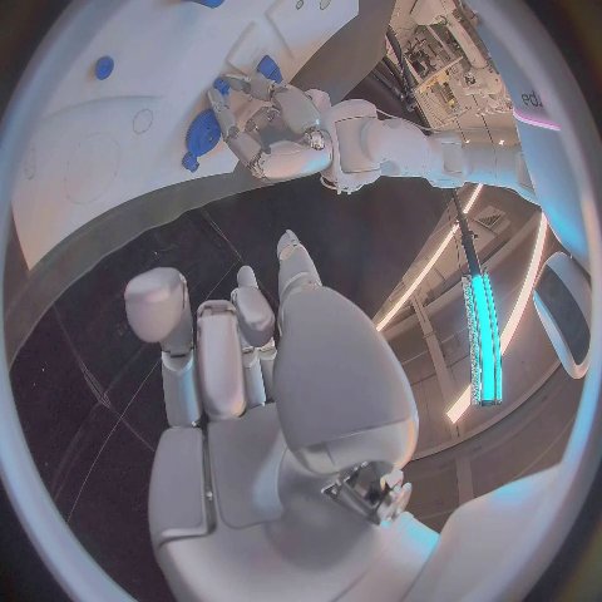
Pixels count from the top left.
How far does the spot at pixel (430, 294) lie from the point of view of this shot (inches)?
I'd estimate 101.0 in.
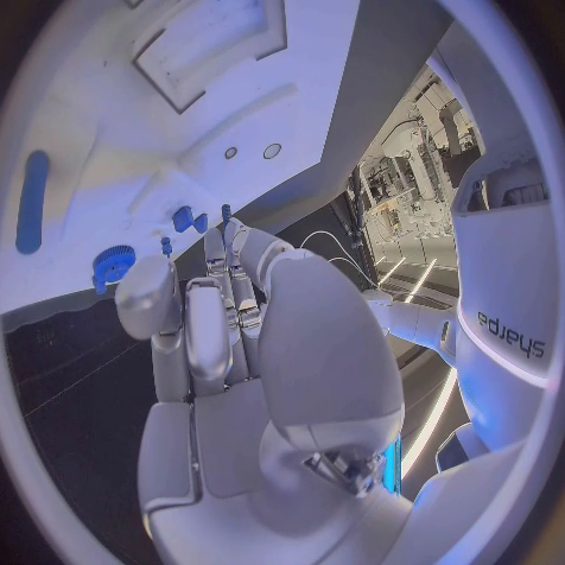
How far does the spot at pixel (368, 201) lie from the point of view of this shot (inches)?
I'd estimate 111.9 in.
